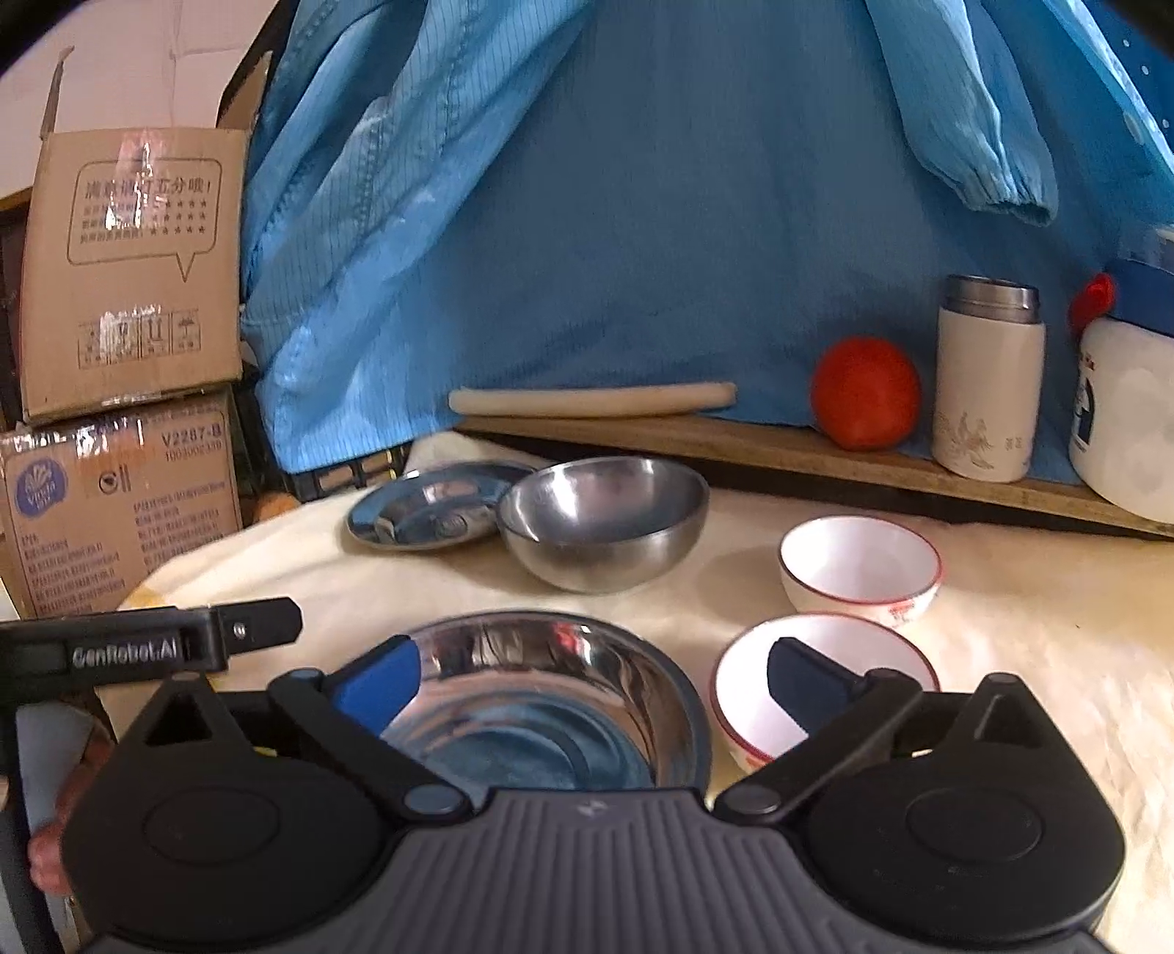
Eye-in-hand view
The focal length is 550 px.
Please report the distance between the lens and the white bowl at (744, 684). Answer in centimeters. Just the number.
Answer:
20.2
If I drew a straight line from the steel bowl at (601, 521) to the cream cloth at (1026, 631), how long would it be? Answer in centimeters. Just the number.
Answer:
26.6
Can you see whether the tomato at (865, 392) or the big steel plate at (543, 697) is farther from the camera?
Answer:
tomato
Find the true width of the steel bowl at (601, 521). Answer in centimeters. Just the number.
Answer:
11.1
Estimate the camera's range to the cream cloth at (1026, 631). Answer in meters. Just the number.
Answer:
0.218
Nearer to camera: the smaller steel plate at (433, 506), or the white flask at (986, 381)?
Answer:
white flask
